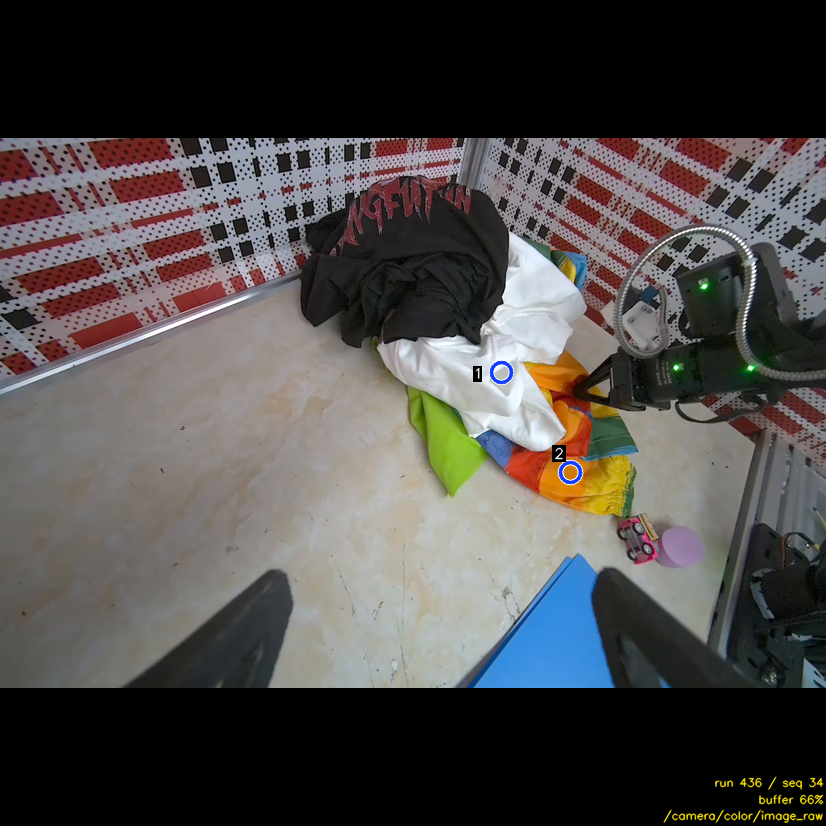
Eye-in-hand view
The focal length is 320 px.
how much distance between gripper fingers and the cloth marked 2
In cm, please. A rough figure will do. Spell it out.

Thirty-five centimetres

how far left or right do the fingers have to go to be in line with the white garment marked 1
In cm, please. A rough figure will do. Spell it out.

Right: eight centimetres

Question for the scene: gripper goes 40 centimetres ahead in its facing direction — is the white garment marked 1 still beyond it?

Nope

